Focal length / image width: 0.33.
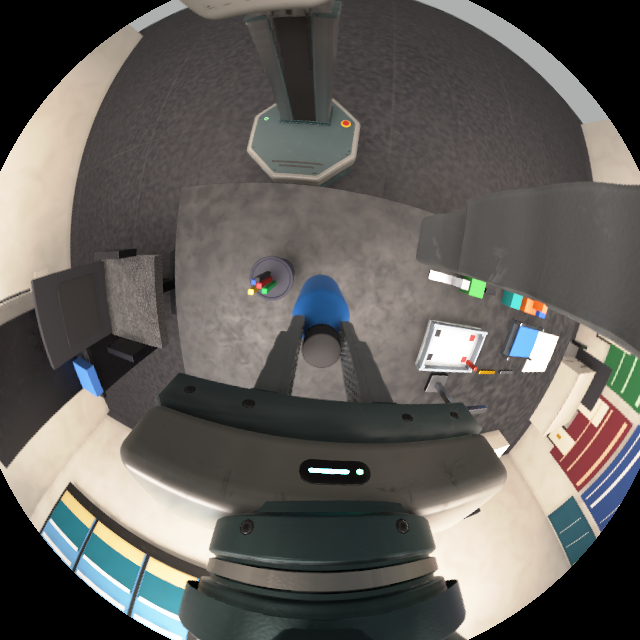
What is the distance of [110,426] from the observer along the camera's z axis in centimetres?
165.6

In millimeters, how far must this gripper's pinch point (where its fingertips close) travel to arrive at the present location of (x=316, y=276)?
154

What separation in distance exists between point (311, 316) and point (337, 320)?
2.6cm

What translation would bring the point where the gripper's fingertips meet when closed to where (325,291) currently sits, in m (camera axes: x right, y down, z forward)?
(0.005, -0.041, 0.023)

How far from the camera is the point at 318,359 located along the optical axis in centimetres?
17.0

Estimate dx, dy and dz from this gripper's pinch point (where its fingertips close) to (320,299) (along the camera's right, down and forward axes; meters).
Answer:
(-0.001, -0.031, 0.012)

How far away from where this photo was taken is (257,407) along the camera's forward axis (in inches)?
2.62

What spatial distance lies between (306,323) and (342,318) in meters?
0.040

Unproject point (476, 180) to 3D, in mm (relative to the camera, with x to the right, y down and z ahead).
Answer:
(1116, -995, 989)

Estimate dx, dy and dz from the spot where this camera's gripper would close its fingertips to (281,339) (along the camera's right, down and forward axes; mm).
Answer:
(-28, 4, -63)

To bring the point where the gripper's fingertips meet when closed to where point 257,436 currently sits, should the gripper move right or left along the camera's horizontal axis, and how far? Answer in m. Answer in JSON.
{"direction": "left", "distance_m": 0.020}

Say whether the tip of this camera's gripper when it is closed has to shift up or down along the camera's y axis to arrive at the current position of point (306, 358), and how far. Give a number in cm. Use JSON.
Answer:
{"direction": "down", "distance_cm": 2.2}

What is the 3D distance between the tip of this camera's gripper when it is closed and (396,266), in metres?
0.393

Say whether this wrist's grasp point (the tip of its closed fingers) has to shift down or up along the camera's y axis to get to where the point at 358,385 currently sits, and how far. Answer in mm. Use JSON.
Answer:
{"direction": "down", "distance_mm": 25}

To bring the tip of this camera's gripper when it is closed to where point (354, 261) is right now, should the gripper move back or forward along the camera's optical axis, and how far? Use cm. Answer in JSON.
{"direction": "forward", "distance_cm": 30.4}

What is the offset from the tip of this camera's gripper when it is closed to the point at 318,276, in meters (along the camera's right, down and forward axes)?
(-0.004, -0.079, 0.128)

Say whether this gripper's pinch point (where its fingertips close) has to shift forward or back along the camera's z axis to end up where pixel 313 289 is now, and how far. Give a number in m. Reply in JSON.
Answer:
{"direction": "forward", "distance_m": 0.031}

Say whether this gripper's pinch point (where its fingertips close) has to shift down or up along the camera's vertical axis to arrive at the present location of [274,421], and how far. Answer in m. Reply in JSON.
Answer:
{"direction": "down", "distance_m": 0.023}

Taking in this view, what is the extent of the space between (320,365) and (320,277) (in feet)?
0.602

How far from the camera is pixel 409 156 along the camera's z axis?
0.979 metres
